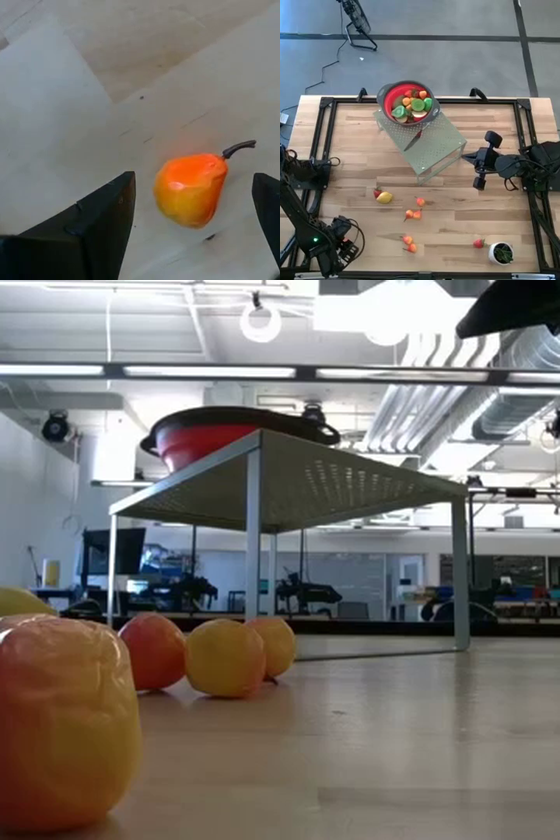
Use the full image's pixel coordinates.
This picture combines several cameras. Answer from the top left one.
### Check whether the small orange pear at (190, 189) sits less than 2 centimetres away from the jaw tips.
yes

